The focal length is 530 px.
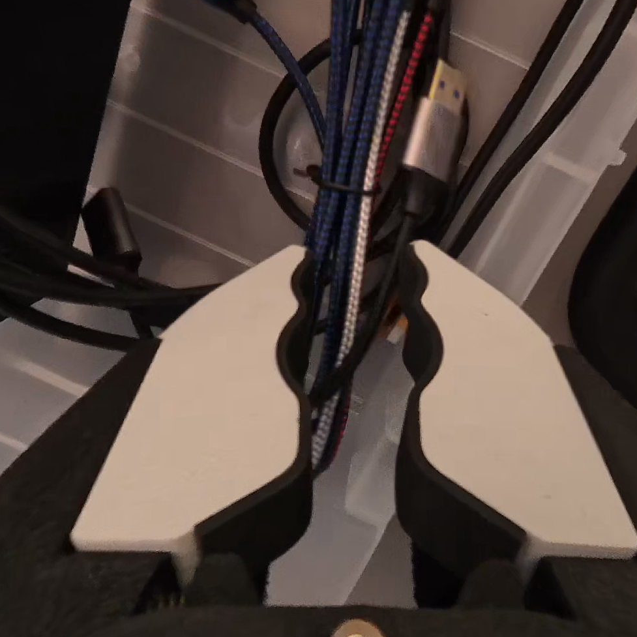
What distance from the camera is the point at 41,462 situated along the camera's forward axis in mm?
76

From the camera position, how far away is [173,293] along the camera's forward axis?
0.153 m

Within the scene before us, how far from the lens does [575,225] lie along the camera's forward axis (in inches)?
6.77

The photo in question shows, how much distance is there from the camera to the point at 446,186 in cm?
13.6

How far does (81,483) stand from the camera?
7.3cm

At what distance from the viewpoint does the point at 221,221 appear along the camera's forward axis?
202 mm

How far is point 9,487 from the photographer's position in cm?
7.3

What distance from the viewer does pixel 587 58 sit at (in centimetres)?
10.7

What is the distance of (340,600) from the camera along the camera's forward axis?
0.510 feet
